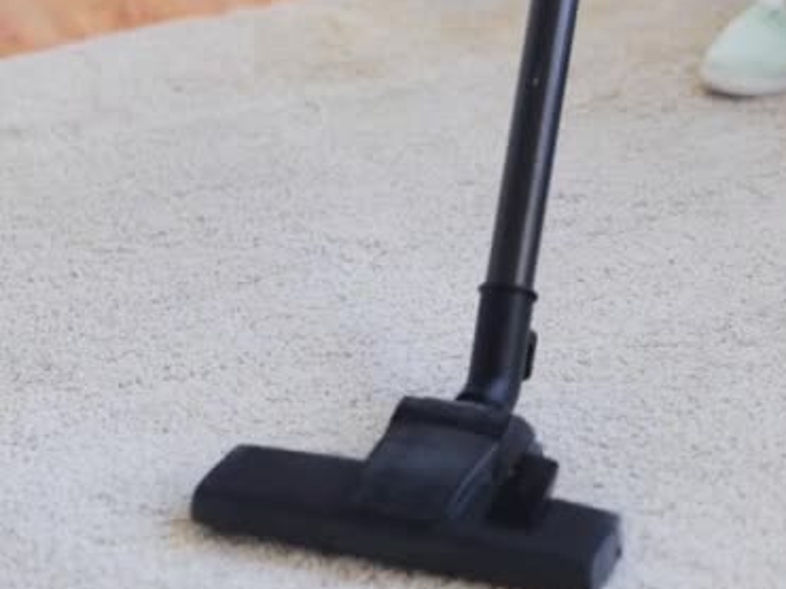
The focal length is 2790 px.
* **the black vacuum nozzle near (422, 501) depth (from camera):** 1.88 m
